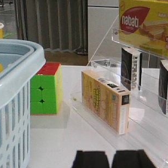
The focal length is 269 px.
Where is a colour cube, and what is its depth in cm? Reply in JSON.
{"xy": [46, 89], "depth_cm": 55.7}
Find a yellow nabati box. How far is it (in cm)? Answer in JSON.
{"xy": [159, 24], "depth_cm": 48.2}
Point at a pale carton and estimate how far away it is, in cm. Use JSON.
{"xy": [106, 101], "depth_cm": 51.6}
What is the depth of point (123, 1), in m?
0.557
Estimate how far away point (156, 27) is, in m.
0.490
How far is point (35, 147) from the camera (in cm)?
47.4
